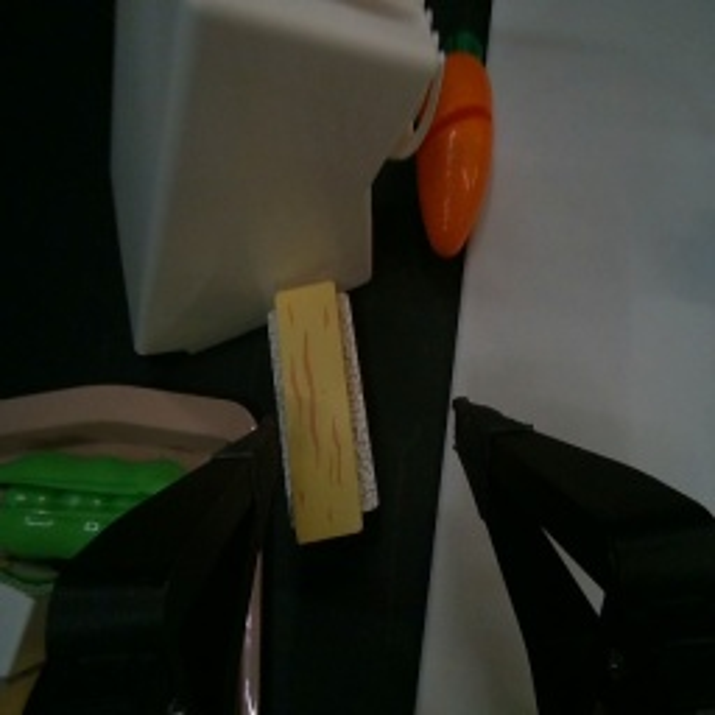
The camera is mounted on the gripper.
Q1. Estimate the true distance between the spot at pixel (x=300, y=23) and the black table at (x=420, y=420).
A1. Around 129 mm, point to point.

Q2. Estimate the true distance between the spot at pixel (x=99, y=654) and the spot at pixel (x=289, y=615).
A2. Around 124 mm, point to point.

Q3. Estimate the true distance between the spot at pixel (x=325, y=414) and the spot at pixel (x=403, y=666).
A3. Around 85 mm, point to point.

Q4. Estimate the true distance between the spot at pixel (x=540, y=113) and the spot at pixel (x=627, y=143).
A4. Around 42 mm, point to point.

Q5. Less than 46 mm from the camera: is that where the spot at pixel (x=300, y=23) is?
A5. no

